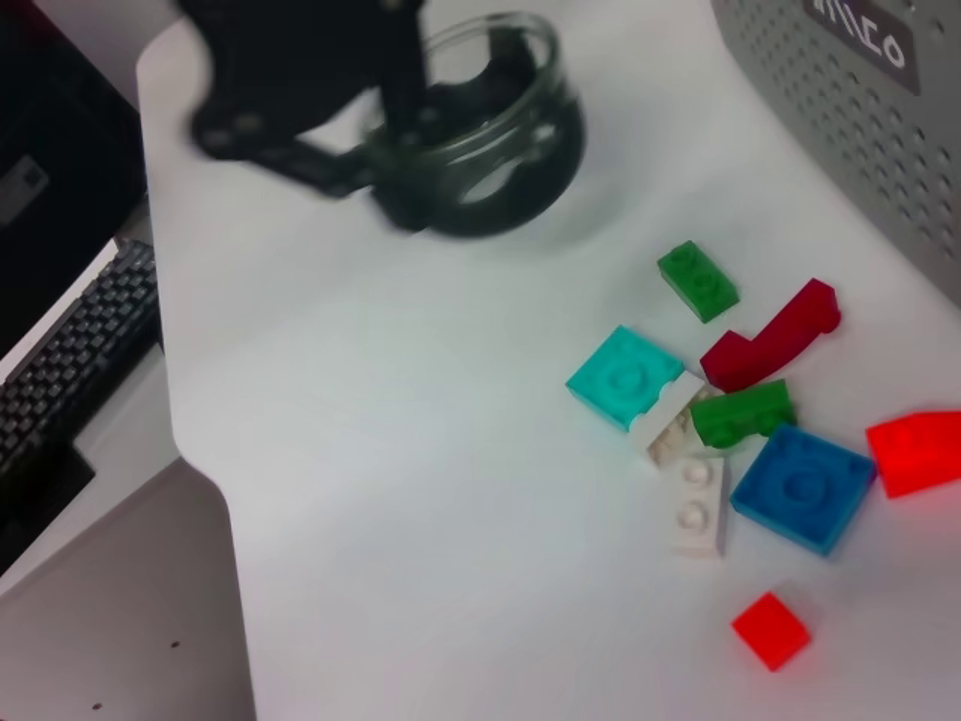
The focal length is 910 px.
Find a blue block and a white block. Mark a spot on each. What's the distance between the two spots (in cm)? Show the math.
Blue block: pixel (805, 487), depth: about 28.3 cm
White block: pixel (658, 431), depth: about 31.0 cm
Offset in the image plane: about 4.3 cm
Depth offset = 31.0 - 28.3 = 2.7 cm
Distance = sqrt(offset in the image plane^2 + depth offset^2) = sqrt(4.3^2 + 2.7^2) = 5.1 cm
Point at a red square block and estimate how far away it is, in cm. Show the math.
Position in the image: (769, 627)
Opposite edges: (752, 648), (791, 613)
Apparent span = sqrt((791 - 752)^2 + (648 - 613)^2) = 52 px
Actual span: about 1.5 cm
Distance from the camera = focal length * actual span / apparent span = 910 * 1.5 / 52 = 26.2 cm
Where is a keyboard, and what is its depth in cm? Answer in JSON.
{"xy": [68, 376], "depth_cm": 82.7}
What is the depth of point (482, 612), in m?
0.320
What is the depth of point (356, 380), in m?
0.409
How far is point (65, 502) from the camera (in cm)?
77.9
